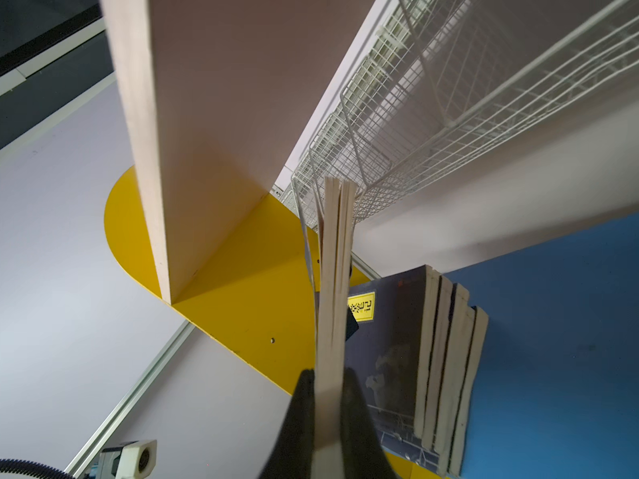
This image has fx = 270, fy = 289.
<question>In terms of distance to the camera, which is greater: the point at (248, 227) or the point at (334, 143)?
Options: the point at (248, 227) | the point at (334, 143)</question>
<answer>the point at (334, 143)</answer>
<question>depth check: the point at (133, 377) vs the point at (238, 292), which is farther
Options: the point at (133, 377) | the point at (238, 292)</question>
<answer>the point at (133, 377)</answer>
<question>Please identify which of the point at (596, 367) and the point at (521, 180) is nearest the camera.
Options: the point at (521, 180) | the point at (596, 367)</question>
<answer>the point at (596, 367)</answer>
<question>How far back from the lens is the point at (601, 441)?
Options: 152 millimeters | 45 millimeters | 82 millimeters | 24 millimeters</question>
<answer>152 millimeters</answer>
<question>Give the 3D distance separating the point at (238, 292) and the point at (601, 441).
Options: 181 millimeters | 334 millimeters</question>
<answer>334 millimeters</answer>
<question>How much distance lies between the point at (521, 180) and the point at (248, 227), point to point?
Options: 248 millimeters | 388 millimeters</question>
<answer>388 millimeters</answer>
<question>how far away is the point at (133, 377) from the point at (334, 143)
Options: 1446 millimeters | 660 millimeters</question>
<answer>660 millimeters</answer>
